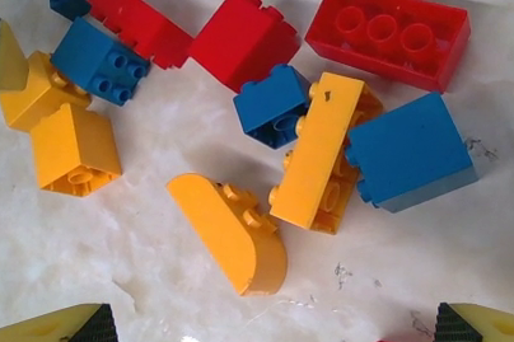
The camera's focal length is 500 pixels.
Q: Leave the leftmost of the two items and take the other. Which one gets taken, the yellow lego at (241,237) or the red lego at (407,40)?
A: the red lego
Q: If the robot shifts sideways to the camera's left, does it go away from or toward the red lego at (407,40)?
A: away from
